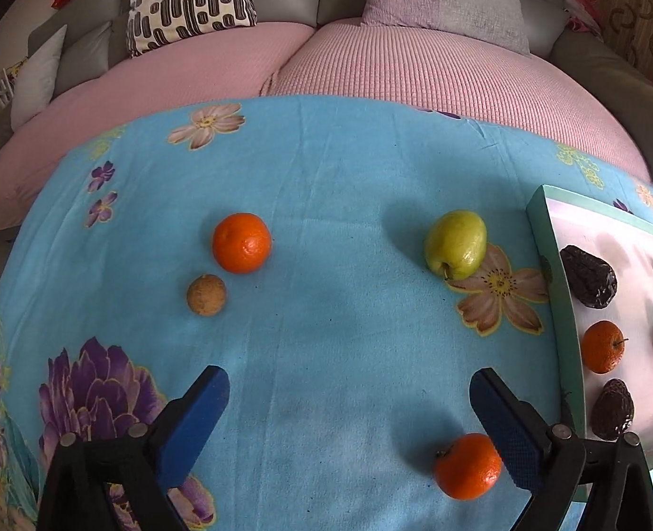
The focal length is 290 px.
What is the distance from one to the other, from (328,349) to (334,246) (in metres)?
0.068

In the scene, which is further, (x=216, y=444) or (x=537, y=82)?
(x=537, y=82)

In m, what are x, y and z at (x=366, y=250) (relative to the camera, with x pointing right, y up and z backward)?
(0.026, 0.010, -0.189)

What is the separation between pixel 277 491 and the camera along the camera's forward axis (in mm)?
117

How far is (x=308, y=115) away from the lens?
0.870ft

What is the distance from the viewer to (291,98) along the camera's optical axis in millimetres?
283

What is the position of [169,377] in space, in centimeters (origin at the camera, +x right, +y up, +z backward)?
(-9.7, -6.6, -14.9)

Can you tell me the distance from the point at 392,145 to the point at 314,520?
0.920 feet

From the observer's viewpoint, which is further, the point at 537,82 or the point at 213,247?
the point at 537,82

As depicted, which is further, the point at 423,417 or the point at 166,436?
the point at 423,417

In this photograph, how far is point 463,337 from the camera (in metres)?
0.157

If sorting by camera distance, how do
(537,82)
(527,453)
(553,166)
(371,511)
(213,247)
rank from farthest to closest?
1. (537,82)
2. (553,166)
3. (213,247)
4. (371,511)
5. (527,453)

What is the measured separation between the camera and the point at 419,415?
0.444 feet

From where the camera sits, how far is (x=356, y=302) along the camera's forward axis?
171mm

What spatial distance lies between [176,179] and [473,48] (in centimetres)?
57.0

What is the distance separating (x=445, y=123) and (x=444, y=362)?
24.0cm

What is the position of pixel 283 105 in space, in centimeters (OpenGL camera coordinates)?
(-4.9, 17.2, -27.7)

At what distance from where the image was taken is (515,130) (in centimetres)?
26.4

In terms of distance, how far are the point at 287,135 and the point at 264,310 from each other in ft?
0.549

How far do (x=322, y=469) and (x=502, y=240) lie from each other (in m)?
0.198

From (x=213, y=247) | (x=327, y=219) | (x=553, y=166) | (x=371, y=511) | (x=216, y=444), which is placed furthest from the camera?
(x=553, y=166)

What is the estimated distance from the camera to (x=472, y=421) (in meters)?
0.130

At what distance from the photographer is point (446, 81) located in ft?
1.053
